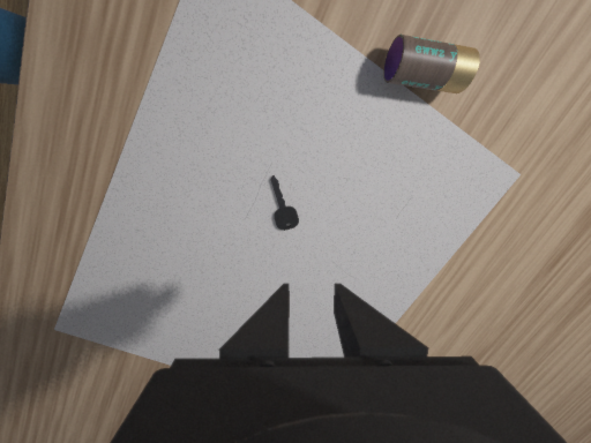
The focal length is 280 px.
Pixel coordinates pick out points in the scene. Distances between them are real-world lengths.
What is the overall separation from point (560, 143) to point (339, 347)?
31.9 centimetres

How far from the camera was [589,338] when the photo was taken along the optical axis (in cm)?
39.4

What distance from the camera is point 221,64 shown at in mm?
222

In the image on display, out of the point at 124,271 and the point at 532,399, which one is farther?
the point at 532,399

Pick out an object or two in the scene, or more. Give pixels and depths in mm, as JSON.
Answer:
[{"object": "battery", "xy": [431, 65], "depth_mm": 208}, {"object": "key", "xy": [283, 211], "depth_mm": 271}]

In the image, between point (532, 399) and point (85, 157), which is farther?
point (532, 399)

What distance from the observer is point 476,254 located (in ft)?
1.049

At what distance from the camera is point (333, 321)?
13.08 inches

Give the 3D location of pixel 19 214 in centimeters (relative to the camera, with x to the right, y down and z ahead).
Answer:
(-24.5, -0.7, 25.1)

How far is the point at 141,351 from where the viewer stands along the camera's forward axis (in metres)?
0.320

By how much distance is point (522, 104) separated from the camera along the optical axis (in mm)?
261

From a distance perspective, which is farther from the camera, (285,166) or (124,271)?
(124,271)

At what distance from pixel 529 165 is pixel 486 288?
0.148 metres

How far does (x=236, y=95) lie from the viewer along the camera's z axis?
0.232m

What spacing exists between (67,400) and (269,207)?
344 mm

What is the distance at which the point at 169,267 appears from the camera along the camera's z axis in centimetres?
28.4

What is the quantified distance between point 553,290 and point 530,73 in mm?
265

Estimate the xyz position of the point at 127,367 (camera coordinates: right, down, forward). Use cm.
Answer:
(-19.5, 17.0, 32.9)
